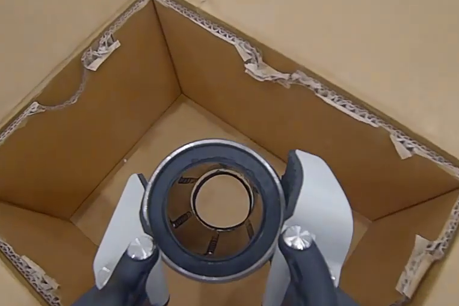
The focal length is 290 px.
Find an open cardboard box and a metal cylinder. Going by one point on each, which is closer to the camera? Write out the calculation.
Open cardboard box: pixel (333, 153), depth ≈ 26.4 cm
Metal cylinder: pixel (155, 212), depth ≈ 9.8 cm
Depths: 9.8 < 26.4
Closer to the camera: metal cylinder
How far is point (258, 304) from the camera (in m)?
0.306
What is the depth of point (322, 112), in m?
0.224
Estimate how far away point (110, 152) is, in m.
0.339
